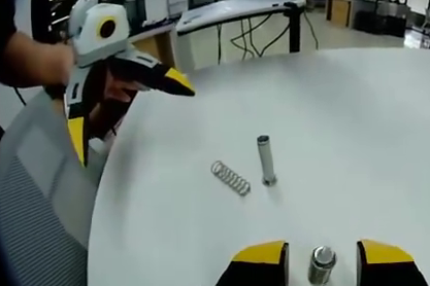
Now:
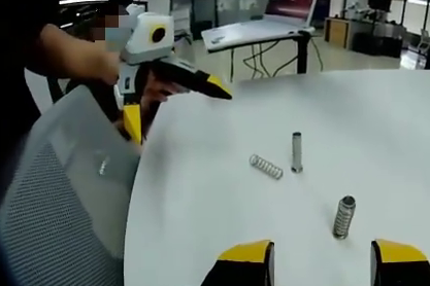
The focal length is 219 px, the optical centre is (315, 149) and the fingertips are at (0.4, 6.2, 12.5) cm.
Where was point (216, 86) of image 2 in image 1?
[175, 82]
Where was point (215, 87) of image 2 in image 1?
[174, 83]
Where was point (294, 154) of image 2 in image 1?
[263, 164]
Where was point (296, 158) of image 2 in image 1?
[267, 168]
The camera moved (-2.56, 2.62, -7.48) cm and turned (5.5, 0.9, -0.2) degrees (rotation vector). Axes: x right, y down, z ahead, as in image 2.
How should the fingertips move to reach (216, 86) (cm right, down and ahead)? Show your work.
In image 1: (175, 82)
Lens distortion: too large to triangulate
Depth ≈ 27.8 cm
Right of the camera ≈ -14.1 cm
Down from the camera ≈ -8.8 cm
Offset = (right, down, depth) - fingertips = (-14.1, -8.8, 27.8) - (0.4, 6.2, 12.5) = (-14.5, -15.0, 15.3) cm
Would the fingertips close on that exact spot? no
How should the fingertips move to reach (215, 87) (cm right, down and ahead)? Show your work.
In image 1: (174, 83)
Lens distortion: too large to triangulate
Depth ≈ 27.8 cm
Right of the camera ≈ -14.2 cm
Down from the camera ≈ -8.7 cm
Offset = (right, down, depth) - fingertips = (-14.2, -8.7, 27.8) - (0.4, 6.2, 12.5) = (-14.6, -14.9, 15.3) cm
Would the fingertips close on that exact spot? no
